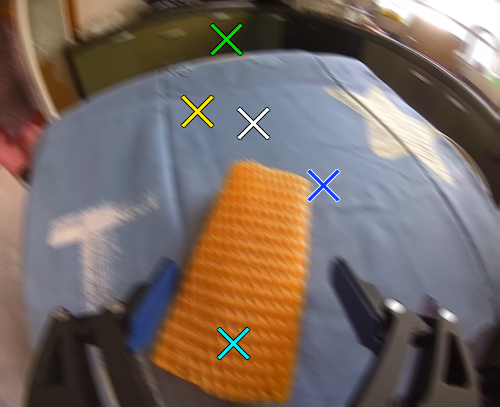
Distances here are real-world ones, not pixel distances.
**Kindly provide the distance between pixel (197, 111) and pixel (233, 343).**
0.221 m

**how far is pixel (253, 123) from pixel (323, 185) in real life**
0.096 m

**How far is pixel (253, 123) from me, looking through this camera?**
0.207 m

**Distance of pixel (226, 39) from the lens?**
1.138 m

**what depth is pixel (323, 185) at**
0.166 m

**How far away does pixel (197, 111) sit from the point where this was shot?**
0.217 m

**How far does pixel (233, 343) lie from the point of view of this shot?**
0.080 m

